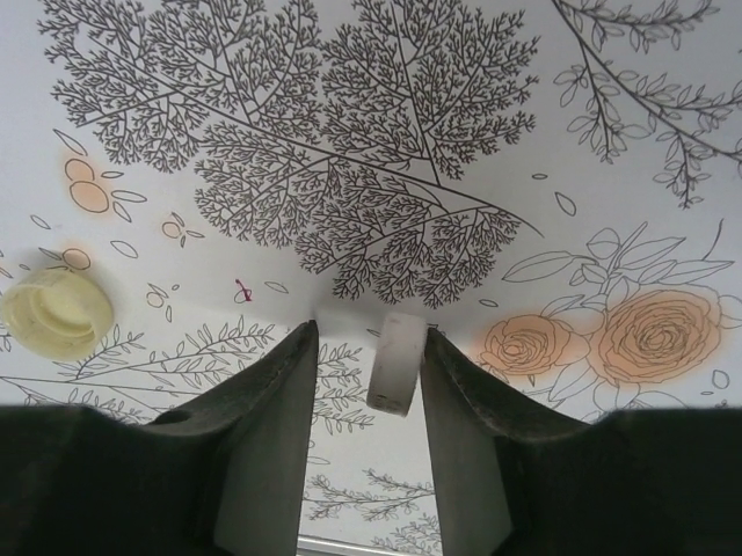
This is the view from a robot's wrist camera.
With only leftward moves allowed in the camera's view, which of the white cap at 394,363 or the pale yellow cap at 57,314 should be moved to close the gap between them?

the white cap

Camera's-eye view: which sideways move, left or right, would risk hitting the pale yellow cap at 57,314?

left

